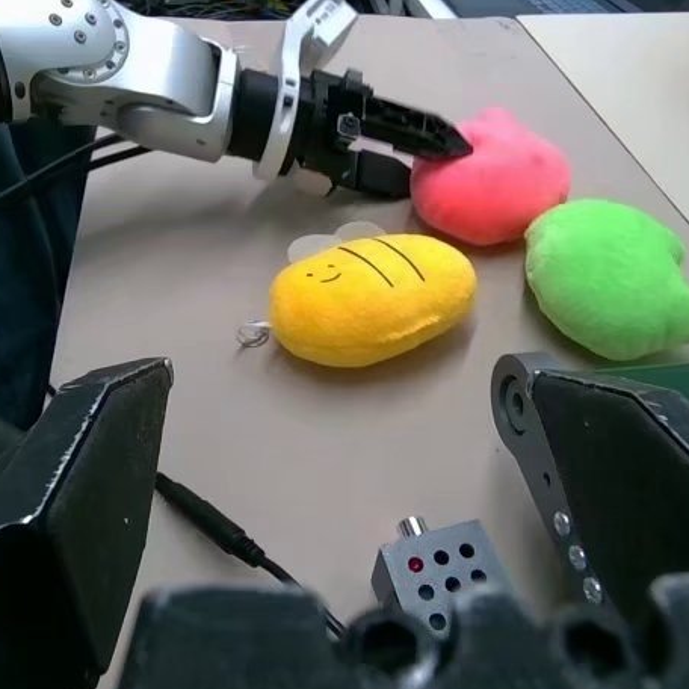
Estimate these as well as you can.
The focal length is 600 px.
Jaw opening for the toy near <605, 274>? Round it. Reply in plain English. About 8 cm, judging by the image.
Estimate the camera's range to the toy near <605, 274>. Round it. Reply in plain English. Looks like 29 cm.
